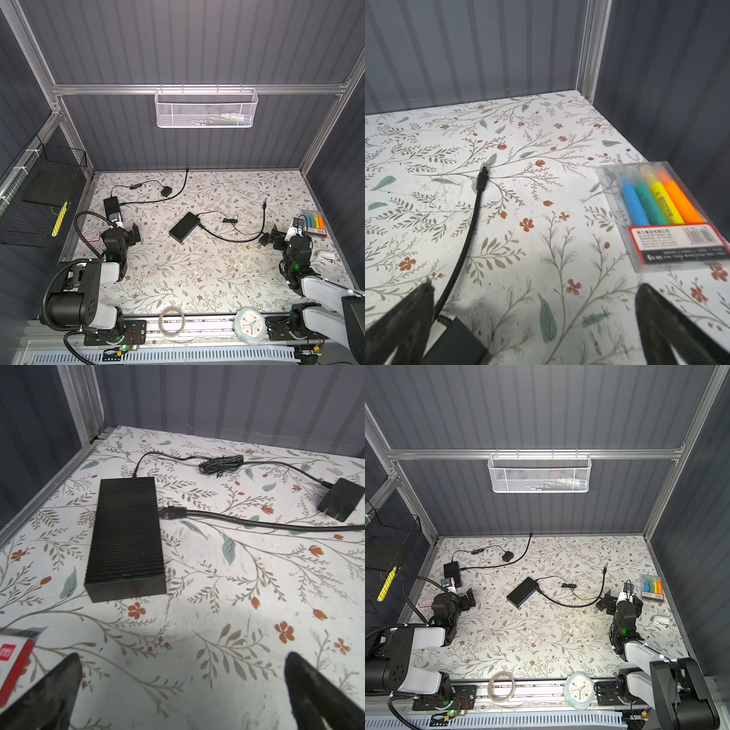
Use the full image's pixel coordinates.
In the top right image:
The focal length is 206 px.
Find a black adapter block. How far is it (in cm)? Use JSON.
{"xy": [456, 344], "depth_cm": 14.5}
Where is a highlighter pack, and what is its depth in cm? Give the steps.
Location: (664, 202)
Endpoints: (642, 162), (687, 268)
Size in pixels = √((687 − 642)² + (268 − 162)²) = 115 px
Real size ≈ 13.1 cm
Depth = focal length × real size / size in pixels = 206 × 13.1 / 115 = 23.5 cm
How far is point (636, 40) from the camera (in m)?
0.36
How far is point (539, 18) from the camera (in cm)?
42.5
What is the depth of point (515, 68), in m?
0.47
